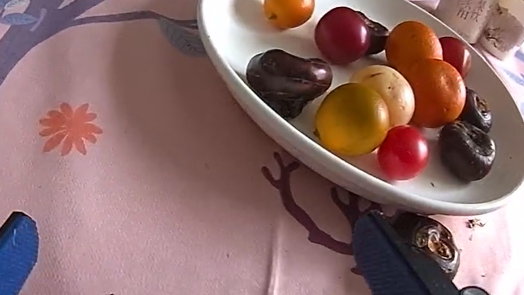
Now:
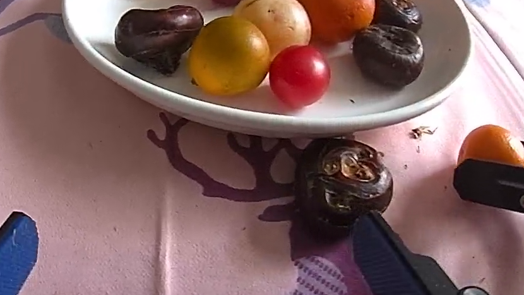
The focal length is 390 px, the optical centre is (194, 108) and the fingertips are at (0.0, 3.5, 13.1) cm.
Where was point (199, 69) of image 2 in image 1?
[330, 125]
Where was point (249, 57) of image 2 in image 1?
[376, 127]
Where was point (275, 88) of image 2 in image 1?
[382, 157]
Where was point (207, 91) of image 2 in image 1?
[328, 146]
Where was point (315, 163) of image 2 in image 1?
[410, 234]
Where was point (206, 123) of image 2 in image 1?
[320, 173]
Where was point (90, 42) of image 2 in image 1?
[232, 69]
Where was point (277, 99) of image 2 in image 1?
[380, 167]
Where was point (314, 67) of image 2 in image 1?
[419, 148]
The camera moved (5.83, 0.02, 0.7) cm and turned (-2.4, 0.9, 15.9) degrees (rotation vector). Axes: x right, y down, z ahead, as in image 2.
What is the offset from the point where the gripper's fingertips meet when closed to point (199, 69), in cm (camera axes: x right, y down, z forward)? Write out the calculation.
In image 1: (330, 125)
Lens distortion: small
Corrected for the turn = (330, 125) rotated by (2.4, -0.9, -15.9) degrees = (321, 72)
Shift in x = 321 − 199 = 122 px
Pixels from centre = 321 − 194 = 127 px
Depth = (focal length × move right − pixels from centre × move ahead) / shift = (390 × 5.83 − 127 × 0.7) / 122 = (2273.7 − 88.9) / 122 = 2184.8 / 122 = 17.9 cm
Right of the camera = (x − centre x) × depth / focal length = (199 − 194) × 17.9 / 390 = 0.2 cm
Down from the camera = (y − centre y) × depth / focal length = (69 − 108) × 17.9 / 390 = -1.8 cm
From the fingertips = (right, down, depth) − fingertips = (0.2, -1.8, 17.9) − (0.0, 3.5, 13.1) = (0.2, -5.3, 4.8) cm
If I closed now, would that point be between the fingertips? no
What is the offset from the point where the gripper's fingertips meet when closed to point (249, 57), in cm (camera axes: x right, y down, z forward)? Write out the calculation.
In image 1: (376, 127)
Lens distortion: too large to triangulate
Depth ≈ 16.8 cm
Right of the camera = (x − centre x) × depth / focal length = (249 − 194) × 16.8 / 390 = 2.4 cm
Down from the camera = (y − centre y) × depth / focal length = (57 − 108) × 16.8 / 390 = -2.2 cm
From the fingertips = (right, down, depth) − fingertips = (2.4, -2.2, 16.8) − (0.0, 3.5, 13.1) = (2.4, -5.7, 3.7) cm
If I closed now, would that point be between the fingertips? no
